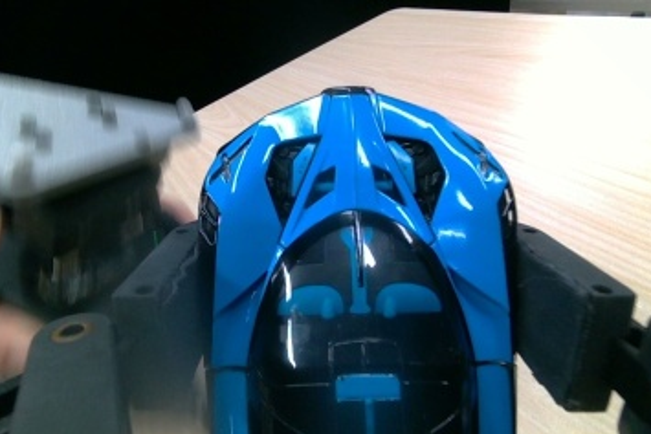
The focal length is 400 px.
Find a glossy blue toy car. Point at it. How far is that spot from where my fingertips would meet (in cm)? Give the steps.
Where the fingertips would meet: pixel (346, 250), depth ≈ 11.2 cm
Glossy blue toy car: pixel (356, 206), depth ≈ 7.1 cm
Forward = object depth - fingertip depth = 7.1 - 11.2 = -4.1 cm
Right of the fingertips ≈ -0.1 cm
Down from the fingertips ≈ -1.1 cm
Total distance = sqrt(forward^2 + right^2 + down^2) = sqrt((-4.1)^2 + (-0.1)^2 + (-1.1)^2) = 4.2 cm
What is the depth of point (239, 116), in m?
0.491
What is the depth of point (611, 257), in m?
0.204
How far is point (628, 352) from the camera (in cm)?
6.2
